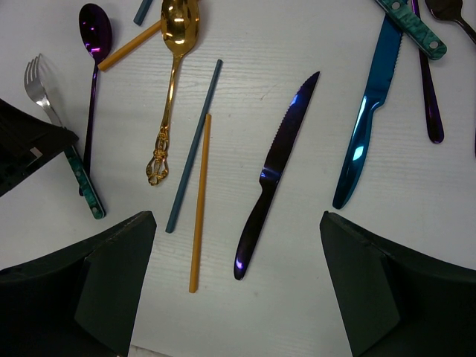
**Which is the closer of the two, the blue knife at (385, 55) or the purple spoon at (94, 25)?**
The blue knife

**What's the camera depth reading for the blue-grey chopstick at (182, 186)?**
30.5 centimetres

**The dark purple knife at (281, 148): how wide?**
1.9 centimetres

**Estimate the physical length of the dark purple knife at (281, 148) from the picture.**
20.0 centimetres

